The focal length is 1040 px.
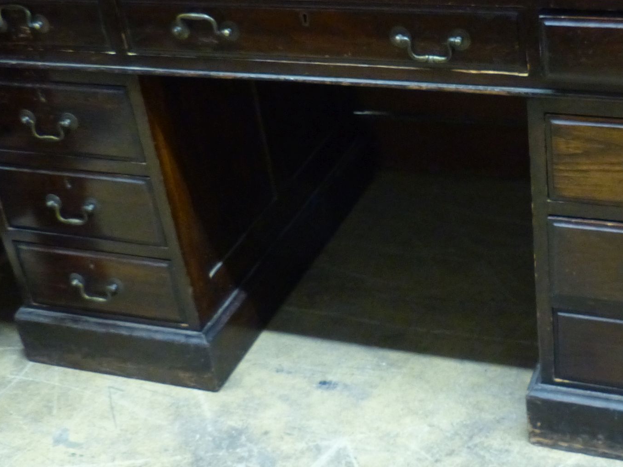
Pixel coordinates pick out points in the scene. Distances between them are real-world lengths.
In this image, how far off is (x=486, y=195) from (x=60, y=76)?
998 mm

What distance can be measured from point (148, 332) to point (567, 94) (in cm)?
88

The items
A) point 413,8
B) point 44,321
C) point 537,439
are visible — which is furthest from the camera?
point 44,321

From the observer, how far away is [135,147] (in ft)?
5.32

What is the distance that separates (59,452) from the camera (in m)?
1.74

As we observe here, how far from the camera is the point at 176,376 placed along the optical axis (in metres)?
1.83

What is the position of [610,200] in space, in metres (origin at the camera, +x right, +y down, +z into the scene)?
(0.39, -0.04, 1.32)

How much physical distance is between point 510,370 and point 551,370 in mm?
221

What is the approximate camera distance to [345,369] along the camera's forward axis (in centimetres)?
182

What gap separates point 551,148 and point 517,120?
2.80 ft

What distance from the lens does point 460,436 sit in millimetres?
1627

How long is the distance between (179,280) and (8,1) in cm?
51

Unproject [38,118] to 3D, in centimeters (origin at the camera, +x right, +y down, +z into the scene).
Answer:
(-42, -18, 165)

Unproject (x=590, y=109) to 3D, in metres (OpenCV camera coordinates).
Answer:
(0.35, -0.15, 1.26)

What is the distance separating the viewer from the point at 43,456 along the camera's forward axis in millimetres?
1730

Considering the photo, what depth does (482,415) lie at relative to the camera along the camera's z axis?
166 centimetres

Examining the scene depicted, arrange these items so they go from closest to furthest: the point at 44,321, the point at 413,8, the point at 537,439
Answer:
the point at 413,8 → the point at 537,439 → the point at 44,321

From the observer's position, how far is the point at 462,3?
48.9 inches

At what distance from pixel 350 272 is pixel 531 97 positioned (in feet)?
2.76

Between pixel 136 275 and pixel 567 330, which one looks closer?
pixel 567 330

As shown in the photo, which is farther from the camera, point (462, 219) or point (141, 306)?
point (462, 219)

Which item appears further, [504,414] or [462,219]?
[462,219]

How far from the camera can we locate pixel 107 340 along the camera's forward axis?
73.0 inches
